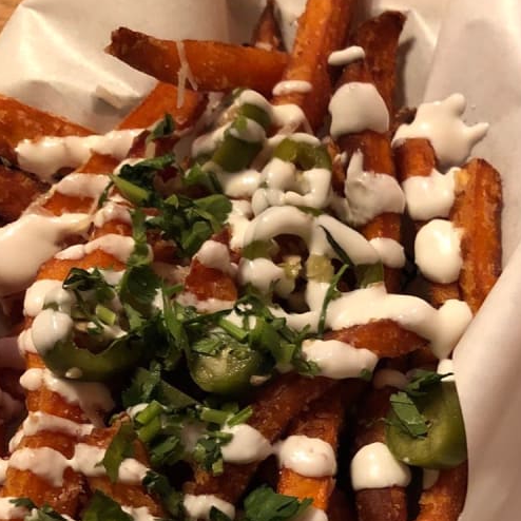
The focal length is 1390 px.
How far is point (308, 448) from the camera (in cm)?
29.6
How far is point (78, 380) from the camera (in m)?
0.30
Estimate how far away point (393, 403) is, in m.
0.30
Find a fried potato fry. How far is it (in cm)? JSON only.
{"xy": [370, 140], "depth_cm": 33.4}
